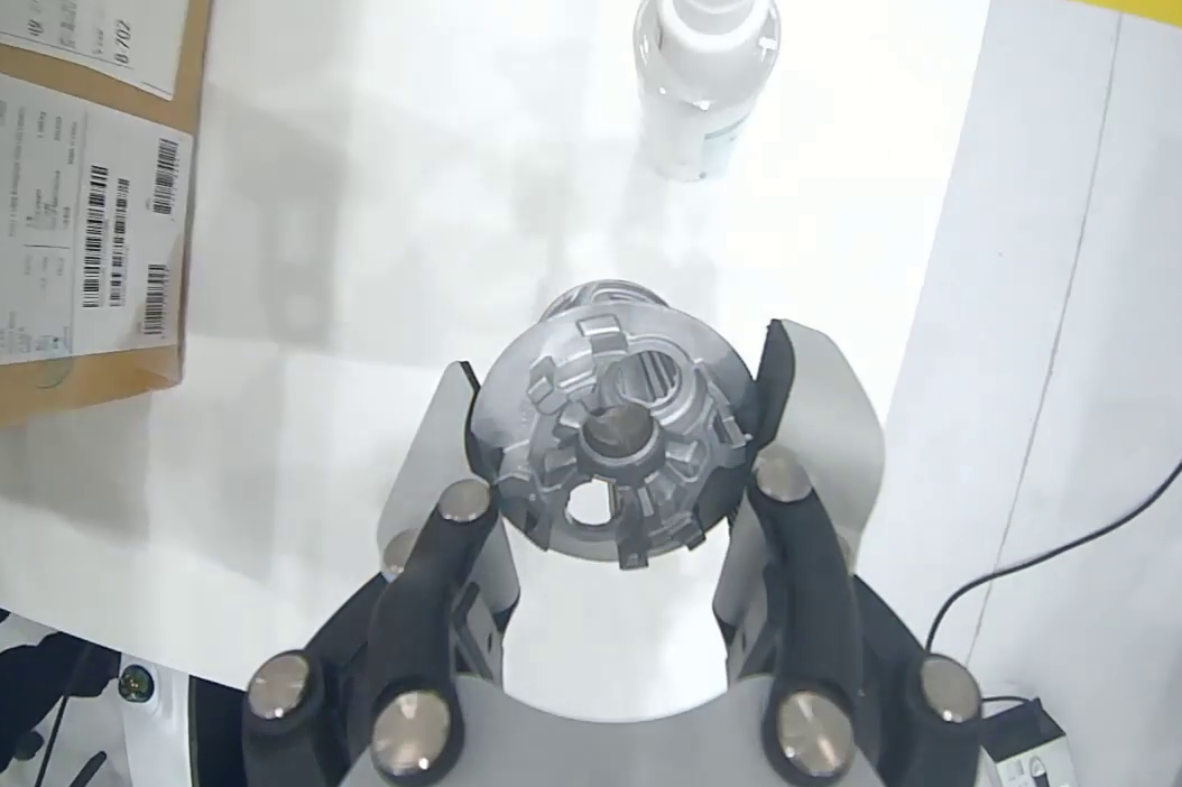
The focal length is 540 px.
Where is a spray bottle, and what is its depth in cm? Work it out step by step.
Position in the image: (705, 74)
Edge pixels: (636, 13), (768, 78)
Size in the image = √((768 - 636)² + (78 - 13)²) = 147 px
Actual size ≈ 3.8 cm
Depth = focal length × actual size / size in the image = 540 × 3.8 / 147 = 14.0 cm
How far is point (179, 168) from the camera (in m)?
0.241
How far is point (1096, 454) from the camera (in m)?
0.821
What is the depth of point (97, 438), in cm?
26.9
